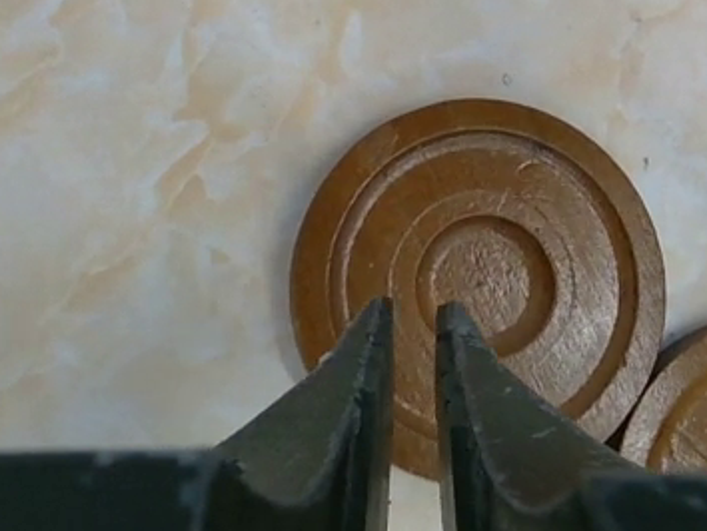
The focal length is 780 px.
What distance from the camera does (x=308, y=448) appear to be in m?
0.082

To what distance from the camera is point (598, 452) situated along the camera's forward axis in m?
0.079

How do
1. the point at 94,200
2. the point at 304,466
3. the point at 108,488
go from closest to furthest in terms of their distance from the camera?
the point at 108,488 → the point at 304,466 → the point at 94,200

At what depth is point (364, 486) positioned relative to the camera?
0.297ft

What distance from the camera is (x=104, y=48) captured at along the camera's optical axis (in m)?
0.221

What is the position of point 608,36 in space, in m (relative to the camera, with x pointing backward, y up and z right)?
(-0.238, 0.072, 0.081)

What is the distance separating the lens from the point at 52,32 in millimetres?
220

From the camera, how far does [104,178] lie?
0.719 ft

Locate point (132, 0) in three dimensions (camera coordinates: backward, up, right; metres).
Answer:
(-0.223, 0.075, -0.063)

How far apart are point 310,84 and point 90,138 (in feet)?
0.206

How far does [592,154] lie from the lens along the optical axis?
0.223 meters

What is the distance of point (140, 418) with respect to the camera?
0.711 feet

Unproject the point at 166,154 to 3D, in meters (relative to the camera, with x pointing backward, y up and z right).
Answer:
(-0.221, 0.031, -0.052)

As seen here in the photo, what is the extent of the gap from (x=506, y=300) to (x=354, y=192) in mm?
54

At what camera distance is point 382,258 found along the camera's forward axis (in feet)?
0.709

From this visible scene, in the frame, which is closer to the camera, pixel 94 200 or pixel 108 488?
pixel 108 488

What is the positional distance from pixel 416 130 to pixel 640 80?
0.078 metres

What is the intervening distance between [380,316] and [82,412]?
0.368 ft

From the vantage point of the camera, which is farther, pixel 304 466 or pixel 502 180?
pixel 502 180

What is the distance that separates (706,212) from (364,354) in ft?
0.546

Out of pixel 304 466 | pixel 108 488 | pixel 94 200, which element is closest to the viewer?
pixel 108 488

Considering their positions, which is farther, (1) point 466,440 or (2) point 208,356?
(2) point 208,356

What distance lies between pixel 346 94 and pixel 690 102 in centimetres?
11.0
